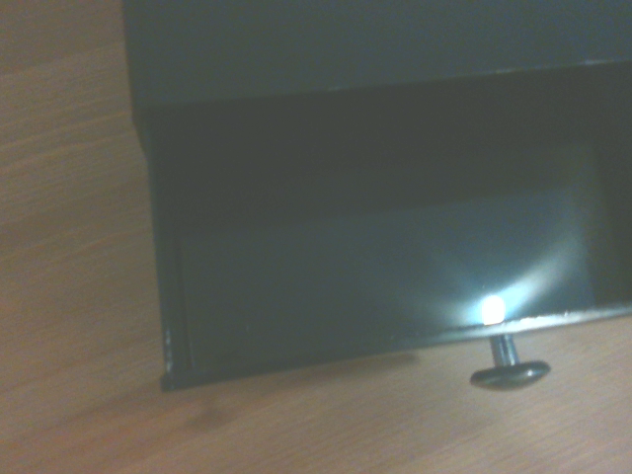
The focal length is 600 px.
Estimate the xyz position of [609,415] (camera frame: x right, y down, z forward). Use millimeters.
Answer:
(144, 83, 292)

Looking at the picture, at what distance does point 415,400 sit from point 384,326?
0.040 metres

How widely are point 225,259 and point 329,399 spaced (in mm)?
80

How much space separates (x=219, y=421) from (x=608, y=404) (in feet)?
0.614

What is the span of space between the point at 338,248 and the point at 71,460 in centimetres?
14.7

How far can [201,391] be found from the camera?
0.270 metres

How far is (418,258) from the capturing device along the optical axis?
10.99 inches

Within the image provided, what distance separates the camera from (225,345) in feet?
0.859

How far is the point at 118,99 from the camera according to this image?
0.957 feet

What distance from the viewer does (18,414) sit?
0.843 ft

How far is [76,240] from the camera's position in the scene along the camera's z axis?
275mm

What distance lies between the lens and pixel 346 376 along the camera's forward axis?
27.9 cm

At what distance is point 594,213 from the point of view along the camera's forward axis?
0.961 feet

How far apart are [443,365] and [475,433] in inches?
1.32

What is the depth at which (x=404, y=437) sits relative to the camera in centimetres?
27.7

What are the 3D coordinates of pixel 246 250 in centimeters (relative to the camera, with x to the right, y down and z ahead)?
(-3.0, 0.3, 27.1)

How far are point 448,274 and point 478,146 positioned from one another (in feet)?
0.216

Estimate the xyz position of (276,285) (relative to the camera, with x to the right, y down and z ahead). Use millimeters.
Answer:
(-17, 19, 269)
